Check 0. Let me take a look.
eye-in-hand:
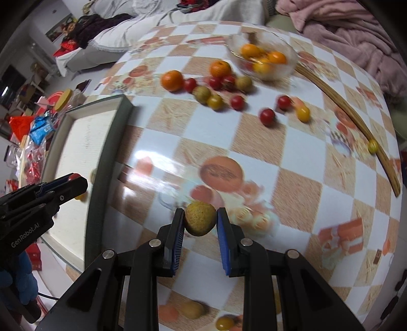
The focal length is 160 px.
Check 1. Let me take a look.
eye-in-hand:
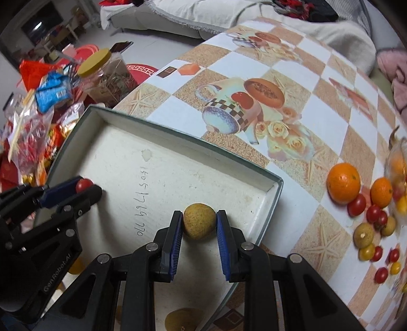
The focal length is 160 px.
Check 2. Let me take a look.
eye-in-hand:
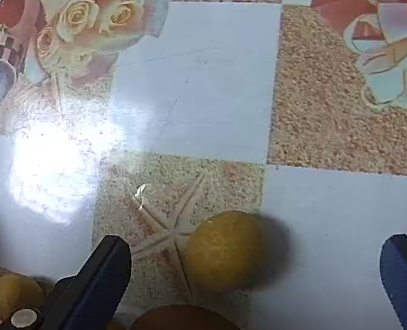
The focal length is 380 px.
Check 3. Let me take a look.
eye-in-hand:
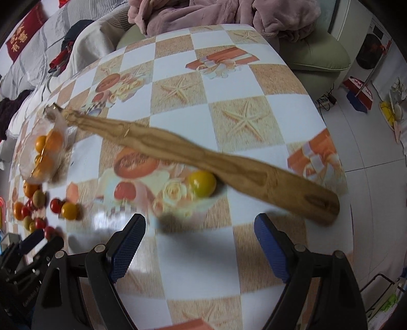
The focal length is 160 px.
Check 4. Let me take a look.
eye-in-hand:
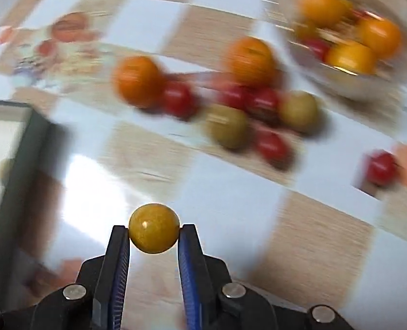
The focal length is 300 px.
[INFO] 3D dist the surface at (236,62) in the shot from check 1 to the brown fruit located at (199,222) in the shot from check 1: 210 millimeters.
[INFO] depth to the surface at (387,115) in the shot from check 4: 188 millimeters.
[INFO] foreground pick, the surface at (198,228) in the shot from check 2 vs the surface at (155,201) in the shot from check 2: The surface at (198,228) in the shot from check 2.
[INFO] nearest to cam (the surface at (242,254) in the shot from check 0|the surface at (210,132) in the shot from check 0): The surface at (242,254) in the shot from check 0.
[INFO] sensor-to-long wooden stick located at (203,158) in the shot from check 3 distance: 131 millimeters.
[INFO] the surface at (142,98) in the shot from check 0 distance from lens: 245 millimeters.
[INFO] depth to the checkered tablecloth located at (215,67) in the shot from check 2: 140 millimeters.
